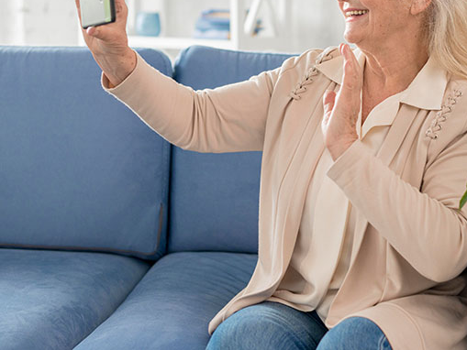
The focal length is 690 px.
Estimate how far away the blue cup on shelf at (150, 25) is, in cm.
326.0
